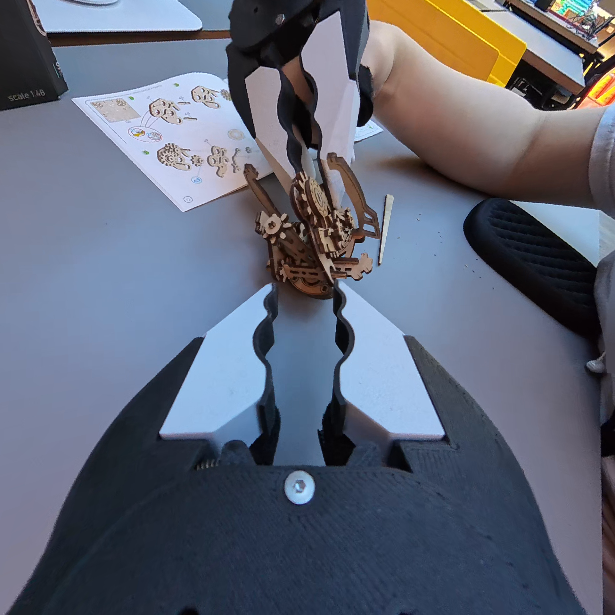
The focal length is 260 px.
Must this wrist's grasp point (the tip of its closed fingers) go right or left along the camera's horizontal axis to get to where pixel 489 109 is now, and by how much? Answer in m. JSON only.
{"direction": "right", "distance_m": 0.197}

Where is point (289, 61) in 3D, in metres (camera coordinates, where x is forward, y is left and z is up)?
(0.172, 0.012, 0.164)

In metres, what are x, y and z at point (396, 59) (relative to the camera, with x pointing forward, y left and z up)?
(0.231, -0.079, 0.222)

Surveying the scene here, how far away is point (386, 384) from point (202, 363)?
58 millimetres

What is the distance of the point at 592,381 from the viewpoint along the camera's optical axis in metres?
0.246

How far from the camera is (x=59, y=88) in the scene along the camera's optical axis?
0.201 metres

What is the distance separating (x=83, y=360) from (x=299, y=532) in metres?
0.143

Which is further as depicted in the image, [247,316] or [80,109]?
[80,109]

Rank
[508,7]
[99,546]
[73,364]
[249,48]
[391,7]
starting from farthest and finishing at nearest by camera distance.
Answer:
1. [508,7]
2. [391,7]
3. [249,48]
4. [73,364]
5. [99,546]

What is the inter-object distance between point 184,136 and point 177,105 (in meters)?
0.042

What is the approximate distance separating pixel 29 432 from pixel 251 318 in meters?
0.112

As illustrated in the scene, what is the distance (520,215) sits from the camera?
321mm

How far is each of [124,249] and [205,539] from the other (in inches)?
6.90

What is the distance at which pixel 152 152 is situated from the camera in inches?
8.24

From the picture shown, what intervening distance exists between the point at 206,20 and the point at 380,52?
30.6cm

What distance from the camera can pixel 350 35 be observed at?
0.137 meters

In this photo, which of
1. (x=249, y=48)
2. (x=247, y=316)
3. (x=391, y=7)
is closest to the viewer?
(x=247, y=316)

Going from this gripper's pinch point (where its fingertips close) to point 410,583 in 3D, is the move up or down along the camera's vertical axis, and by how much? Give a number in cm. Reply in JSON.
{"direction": "down", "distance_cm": 5.6}

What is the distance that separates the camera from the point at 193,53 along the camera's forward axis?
29.8cm

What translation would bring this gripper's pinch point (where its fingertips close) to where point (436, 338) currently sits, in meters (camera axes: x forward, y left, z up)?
(0.059, -0.106, -0.040)

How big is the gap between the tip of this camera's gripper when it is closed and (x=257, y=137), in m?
0.099

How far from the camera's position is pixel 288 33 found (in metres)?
0.156

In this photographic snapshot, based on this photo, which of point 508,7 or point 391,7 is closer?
point 391,7

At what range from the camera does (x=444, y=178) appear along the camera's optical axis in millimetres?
347

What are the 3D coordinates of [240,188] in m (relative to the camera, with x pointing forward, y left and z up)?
(0.221, 0.058, 0.102)

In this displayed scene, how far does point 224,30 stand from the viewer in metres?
0.350

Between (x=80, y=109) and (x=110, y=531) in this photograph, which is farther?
(x=80, y=109)
